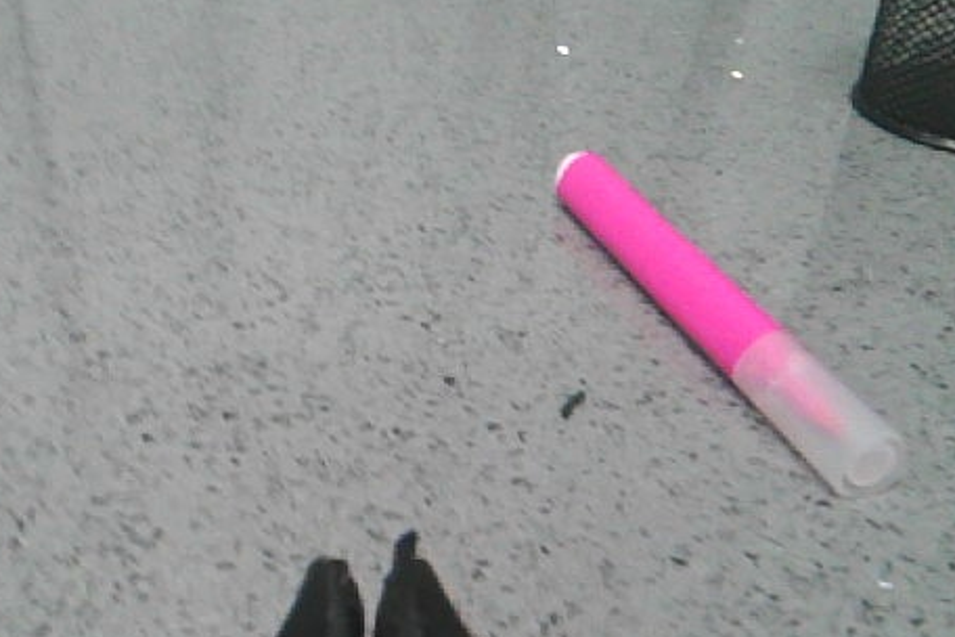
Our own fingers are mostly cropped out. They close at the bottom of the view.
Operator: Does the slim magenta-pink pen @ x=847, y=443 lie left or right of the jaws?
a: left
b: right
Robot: b
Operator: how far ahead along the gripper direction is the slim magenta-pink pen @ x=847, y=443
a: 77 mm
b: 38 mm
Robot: a
